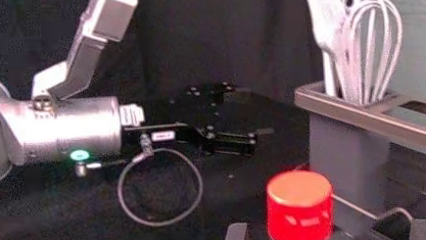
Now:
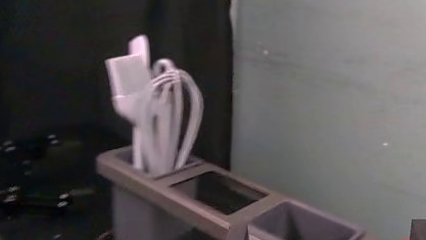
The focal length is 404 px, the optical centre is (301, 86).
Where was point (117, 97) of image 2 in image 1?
[315, 29]
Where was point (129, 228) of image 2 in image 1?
[329, 159]
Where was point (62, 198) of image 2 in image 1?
[251, 136]
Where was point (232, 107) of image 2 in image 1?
hidden
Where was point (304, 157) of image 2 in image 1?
out of view
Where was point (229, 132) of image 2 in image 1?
hidden
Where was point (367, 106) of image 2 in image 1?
out of view
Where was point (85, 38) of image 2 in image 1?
out of view
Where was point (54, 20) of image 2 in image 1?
out of view
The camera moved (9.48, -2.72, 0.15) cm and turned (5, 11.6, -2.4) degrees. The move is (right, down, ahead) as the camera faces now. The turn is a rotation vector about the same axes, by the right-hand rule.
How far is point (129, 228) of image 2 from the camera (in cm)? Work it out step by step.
Match in image 1: (329, 159)
Lens distortion: small
With the camera's turn undone = (329, 159) rotated by (-5, -11.6, 2.4) degrees = (243, 196)
Shift in x = 243 - 129 = 114 px
Pixels from centre = 243 - 301 = -58 px
Depth = (focal length * move right - pixels from centre * move ahead) / shift = (404 * 9.48 - (-58) * 0.15) / 114 = (3829.92 - (-8.7)) / 114 = 3838.62 / 114 = 33.7 cm
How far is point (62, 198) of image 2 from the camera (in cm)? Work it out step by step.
Match in image 1: (251, 136)
Lens distortion: small
With the camera's turn undone = (251, 136) rotated by (-5, -11.6, 2.4) degrees = (160, 172)
Shift in x = 160 - 62 = 98 px
Pixels from centre = 160 - 301 = -141 px
Depth = (focal length * move right - pixels from centre * move ahead) / shift = (404 * 9.48 - (-141) * 0.15) / 98 = (3829.92 - (-21.15)) / 98 = 3851.07 / 98 = 39.3 cm
